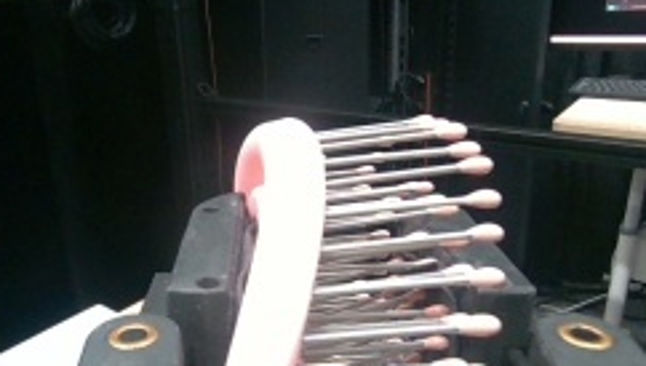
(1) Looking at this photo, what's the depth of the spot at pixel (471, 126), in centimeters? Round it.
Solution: Maybe 110 cm.
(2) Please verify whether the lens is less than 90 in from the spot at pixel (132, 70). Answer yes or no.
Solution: Yes.
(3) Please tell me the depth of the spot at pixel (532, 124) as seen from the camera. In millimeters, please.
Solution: The depth is 1505 mm.
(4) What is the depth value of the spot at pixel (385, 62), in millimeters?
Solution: The camera is 1947 mm from the spot at pixel (385, 62).
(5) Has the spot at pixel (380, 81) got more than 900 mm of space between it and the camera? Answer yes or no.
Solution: Yes.
